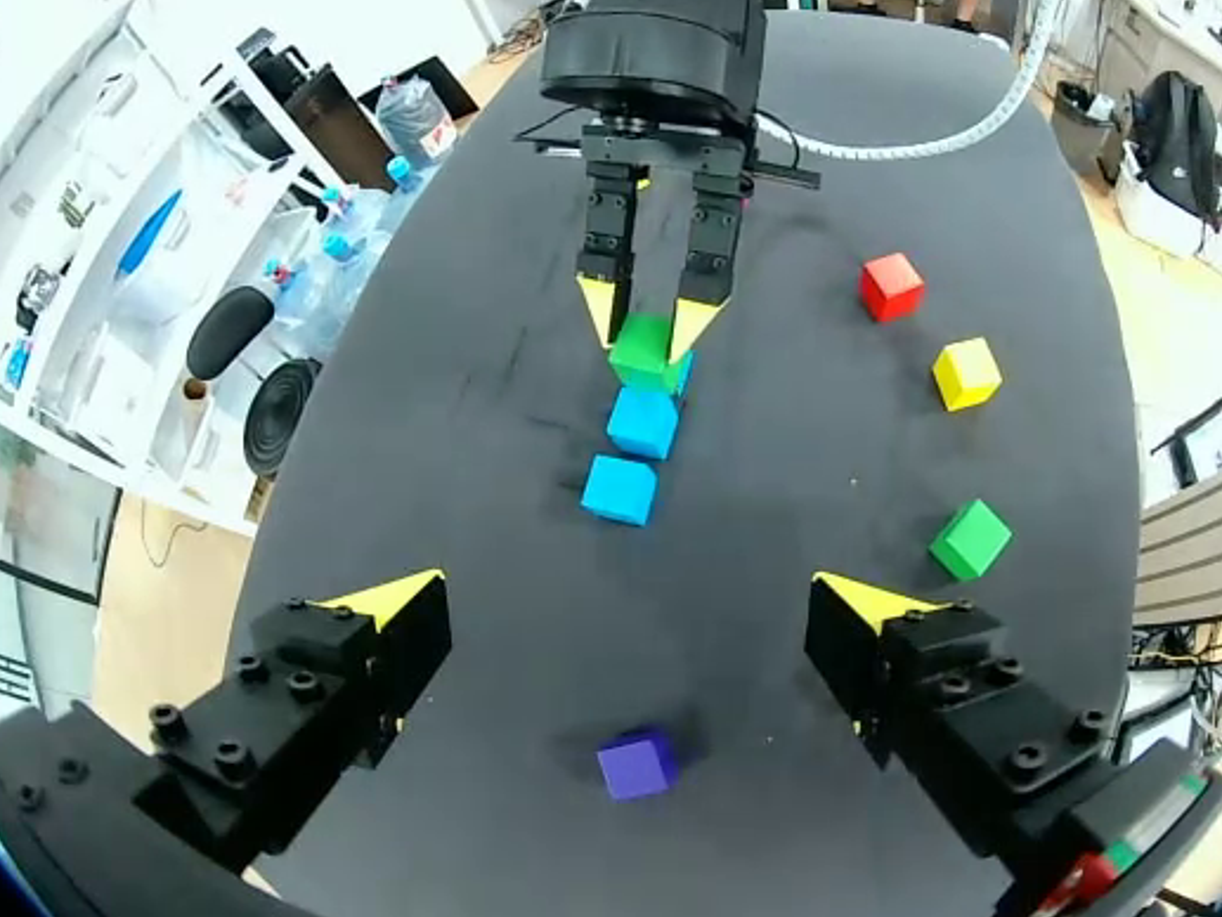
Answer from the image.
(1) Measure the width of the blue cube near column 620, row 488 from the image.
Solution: Roughly 38 millimeters
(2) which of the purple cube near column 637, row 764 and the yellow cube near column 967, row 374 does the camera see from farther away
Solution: The yellow cube
